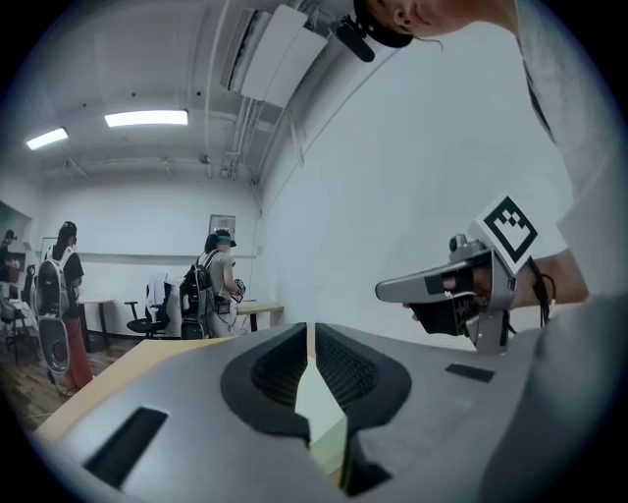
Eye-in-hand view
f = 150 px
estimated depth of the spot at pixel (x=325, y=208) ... 0.97m
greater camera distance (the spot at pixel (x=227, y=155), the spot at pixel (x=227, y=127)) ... The spot at pixel (x=227, y=155)
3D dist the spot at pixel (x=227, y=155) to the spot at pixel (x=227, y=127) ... 0.57m
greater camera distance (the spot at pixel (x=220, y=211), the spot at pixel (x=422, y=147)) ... The spot at pixel (x=220, y=211)
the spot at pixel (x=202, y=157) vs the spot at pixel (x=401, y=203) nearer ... The spot at pixel (x=401, y=203)
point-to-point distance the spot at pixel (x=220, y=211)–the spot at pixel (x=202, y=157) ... 1.01m
